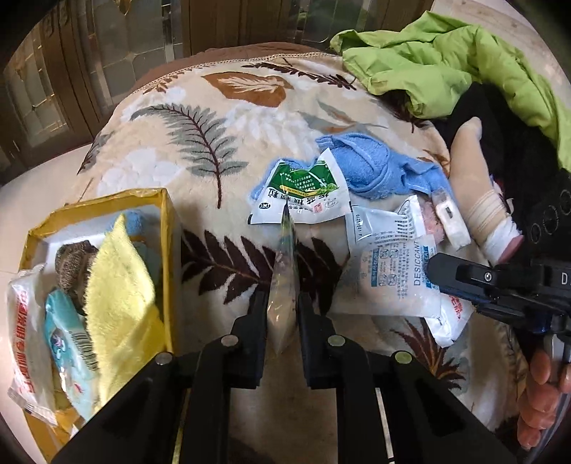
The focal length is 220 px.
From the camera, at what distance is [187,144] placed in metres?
0.207

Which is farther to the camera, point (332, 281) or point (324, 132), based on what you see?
point (324, 132)

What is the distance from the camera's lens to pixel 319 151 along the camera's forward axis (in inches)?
8.60

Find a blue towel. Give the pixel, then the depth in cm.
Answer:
(371,168), 17.6 cm

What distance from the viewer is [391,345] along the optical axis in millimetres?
147

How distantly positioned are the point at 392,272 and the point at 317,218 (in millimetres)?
65

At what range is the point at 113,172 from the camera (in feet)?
0.594

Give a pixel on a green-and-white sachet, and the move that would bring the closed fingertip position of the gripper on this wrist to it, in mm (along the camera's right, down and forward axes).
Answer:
(303, 196), offset (16, -69, 34)

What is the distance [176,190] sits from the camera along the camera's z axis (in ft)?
0.594

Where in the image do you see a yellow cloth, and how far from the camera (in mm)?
[118, 286], 92 mm

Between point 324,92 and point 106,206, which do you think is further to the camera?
point 324,92

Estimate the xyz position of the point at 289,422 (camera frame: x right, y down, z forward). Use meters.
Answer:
(0.004, 0.126, 0.114)

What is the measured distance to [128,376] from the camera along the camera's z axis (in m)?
0.066

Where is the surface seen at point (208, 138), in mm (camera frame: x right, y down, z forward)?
(-83, -114, 214)

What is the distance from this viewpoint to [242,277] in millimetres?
158

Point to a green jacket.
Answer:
(446,54)

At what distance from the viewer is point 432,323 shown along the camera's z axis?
15.8 centimetres

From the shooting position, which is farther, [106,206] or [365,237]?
[365,237]

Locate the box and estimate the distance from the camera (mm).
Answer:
[168,228], 123 mm

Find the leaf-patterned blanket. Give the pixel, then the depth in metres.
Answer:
(200, 107), 0.240 metres

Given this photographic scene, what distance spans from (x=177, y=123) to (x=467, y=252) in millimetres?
409

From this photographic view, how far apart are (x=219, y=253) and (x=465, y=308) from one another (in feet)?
0.811
